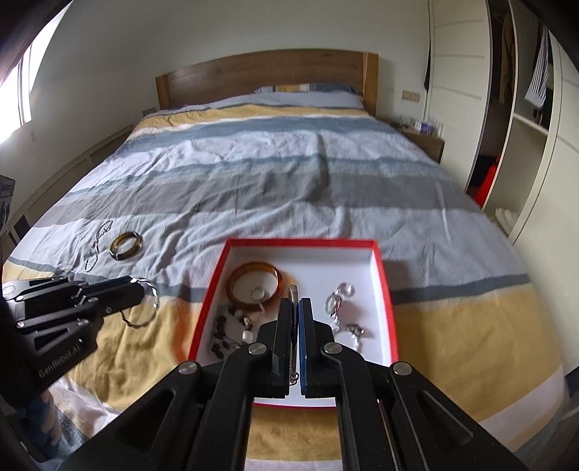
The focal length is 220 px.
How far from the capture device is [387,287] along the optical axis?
0.765ft

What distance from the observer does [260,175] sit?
50.8 cm

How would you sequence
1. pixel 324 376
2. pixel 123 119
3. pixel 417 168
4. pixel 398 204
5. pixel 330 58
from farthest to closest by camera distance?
pixel 123 119, pixel 330 58, pixel 417 168, pixel 398 204, pixel 324 376

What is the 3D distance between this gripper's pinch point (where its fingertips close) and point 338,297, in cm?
14.9

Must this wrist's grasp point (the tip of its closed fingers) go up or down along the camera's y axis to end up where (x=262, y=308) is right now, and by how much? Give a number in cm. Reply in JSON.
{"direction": "down", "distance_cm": 3.6}

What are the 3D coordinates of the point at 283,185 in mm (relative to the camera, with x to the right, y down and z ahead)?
(-23, -132, 467)

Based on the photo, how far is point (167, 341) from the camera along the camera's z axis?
0.734 ft

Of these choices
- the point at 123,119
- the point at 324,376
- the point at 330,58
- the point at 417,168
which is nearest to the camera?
the point at 324,376

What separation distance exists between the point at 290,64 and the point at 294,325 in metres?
1.841

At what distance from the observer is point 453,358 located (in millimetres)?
189

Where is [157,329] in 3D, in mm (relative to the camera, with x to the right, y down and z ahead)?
(-177, 106, 235)

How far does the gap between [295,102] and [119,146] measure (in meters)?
1.719

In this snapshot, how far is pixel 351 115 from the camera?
1.097m

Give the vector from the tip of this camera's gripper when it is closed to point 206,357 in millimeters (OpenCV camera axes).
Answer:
(-100, 88, 86)

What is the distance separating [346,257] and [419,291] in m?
0.114

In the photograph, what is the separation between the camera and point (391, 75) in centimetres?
129.2

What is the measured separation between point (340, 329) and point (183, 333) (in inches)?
7.42

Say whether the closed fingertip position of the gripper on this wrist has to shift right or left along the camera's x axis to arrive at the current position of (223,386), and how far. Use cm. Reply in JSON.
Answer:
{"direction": "left", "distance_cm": 2.3}

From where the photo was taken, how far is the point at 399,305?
252 millimetres

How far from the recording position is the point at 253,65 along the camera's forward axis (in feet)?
4.196

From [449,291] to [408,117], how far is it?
189.7cm

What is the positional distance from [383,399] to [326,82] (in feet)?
6.097

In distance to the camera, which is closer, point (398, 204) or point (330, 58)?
point (398, 204)

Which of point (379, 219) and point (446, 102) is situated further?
point (446, 102)

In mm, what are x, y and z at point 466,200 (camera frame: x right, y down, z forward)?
(419, -114, 417)

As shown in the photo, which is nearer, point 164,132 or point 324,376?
point 324,376

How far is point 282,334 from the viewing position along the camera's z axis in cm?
8.9
